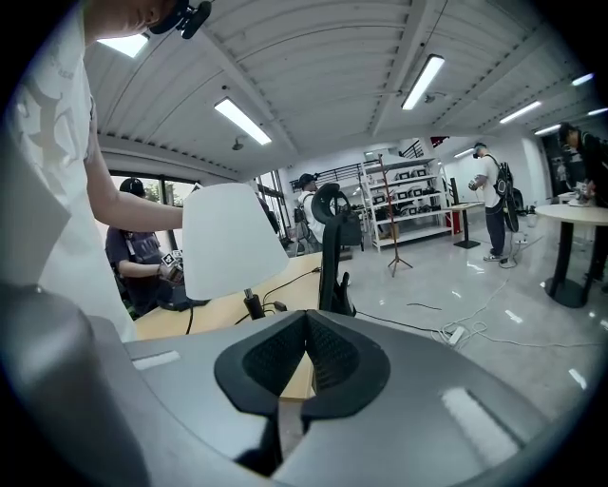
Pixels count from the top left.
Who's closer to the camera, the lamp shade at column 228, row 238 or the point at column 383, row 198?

lamp shade at column 228, row 238

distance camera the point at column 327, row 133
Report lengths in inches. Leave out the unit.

110.8

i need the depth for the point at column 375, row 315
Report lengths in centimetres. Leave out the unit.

122.8

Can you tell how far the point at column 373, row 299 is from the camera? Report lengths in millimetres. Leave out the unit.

1483

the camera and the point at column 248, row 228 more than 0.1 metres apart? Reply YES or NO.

YES

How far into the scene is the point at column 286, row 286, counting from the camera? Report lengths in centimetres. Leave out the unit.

62.8

